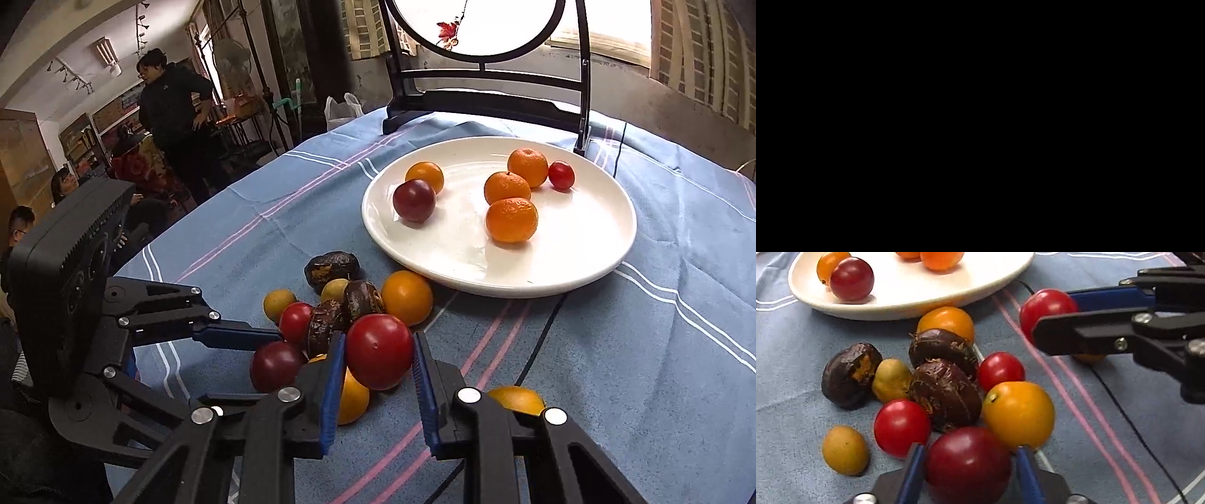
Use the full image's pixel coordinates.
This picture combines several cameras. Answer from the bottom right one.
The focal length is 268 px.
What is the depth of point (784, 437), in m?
0.14
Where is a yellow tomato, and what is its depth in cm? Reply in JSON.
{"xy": [1018, 415], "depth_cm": 12.0}
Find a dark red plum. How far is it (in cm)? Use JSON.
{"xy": [968, 469], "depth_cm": 10.4}
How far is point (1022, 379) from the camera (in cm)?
15.4
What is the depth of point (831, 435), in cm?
12.4
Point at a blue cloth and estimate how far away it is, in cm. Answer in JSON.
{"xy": [757, 404], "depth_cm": 15.0}
